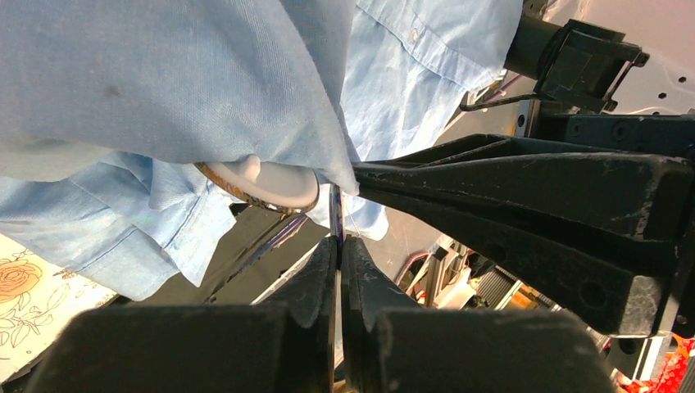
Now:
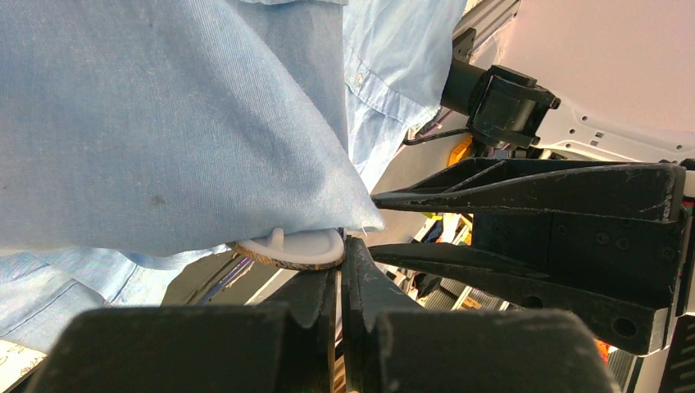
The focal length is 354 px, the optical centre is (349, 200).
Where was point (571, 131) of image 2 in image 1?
[661, 95]
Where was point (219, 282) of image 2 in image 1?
[267, 241]
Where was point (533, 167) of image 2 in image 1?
moved
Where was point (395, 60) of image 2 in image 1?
[455, 15]
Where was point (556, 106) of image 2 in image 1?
[643, 64]
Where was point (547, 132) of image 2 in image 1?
[629, 95]
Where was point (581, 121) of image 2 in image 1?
[677, 83]
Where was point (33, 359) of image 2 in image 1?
[105, 295]
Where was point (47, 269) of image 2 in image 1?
[108, 211]
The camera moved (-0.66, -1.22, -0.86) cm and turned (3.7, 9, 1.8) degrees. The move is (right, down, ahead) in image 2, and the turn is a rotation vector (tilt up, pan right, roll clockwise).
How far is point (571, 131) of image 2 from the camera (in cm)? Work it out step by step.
Match in image 1: (661, 95)
Lens distortion: small
Corrected for the turn = (661, 95) rotated by (-3.7, -9, -1.8) degrees = (567, 122)
Parallax in y = 122 − 131 = -9 px, too small to triangulate
Estimated depth ≈ 42.0 cm
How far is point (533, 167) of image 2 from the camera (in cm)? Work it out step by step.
Match in image 1: it moved, so can't triangulate
Estimated depth ≈ 18.2 cm
